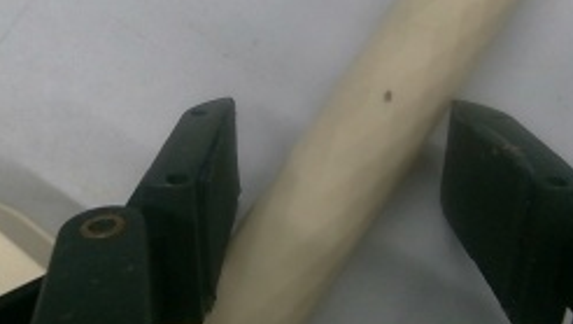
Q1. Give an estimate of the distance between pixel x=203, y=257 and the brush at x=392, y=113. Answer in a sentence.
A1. From pixel x=203, y=257 to the brush at x=392, y=113 it is 50 mm.

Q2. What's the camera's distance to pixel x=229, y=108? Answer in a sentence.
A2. The z-distance from the camera to pixel x=229, y=108 is 92 mm.

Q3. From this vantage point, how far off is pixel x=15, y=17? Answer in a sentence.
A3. Looking through the camera, pixel x=15, y=17 is about 132 mm away.

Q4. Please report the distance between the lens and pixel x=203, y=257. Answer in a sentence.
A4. From the look of it, pixel x=203, y=257 is 75 mm from the camera.

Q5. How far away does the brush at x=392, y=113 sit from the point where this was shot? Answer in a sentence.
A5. The picture puts the brush at x=392, y=113 at a depth of 103 mm.

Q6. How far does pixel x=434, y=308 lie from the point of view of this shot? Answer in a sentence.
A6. The distance from the camera to pixel x=434, y=308 comes out to 105 mm.

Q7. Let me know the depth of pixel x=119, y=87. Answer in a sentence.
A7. From where the picture was taken, pixel x=119, y=87 is about 124 mm away.

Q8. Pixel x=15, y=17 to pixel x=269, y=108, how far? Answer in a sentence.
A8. The distance separating pixel x=15, y=17 and pixel x=269, y=108 is roughly 73 mm.

